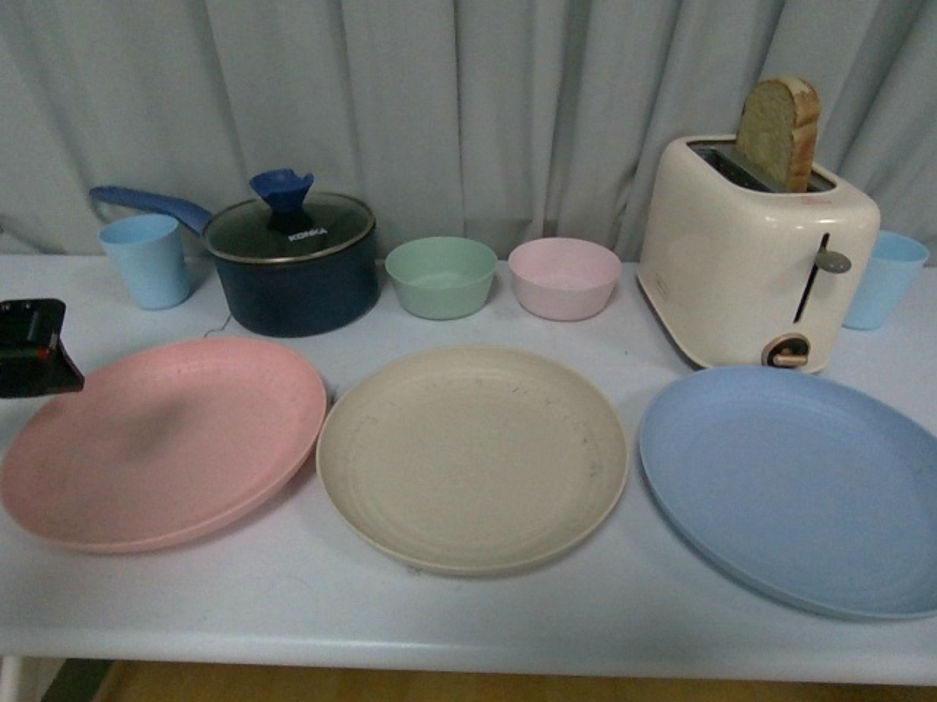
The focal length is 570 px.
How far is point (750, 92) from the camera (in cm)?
53.6
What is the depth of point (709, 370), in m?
0.493
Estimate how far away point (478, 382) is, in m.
0.503
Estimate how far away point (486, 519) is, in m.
0.393
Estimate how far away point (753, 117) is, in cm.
53.3
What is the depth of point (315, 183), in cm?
56.7
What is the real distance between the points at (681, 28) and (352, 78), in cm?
31.3
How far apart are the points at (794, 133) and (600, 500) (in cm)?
34.8
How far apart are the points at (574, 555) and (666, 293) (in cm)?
31.3
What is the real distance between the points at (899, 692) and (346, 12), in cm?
64.1
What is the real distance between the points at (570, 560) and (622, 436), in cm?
10.6
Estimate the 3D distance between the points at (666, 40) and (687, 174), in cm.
12.6
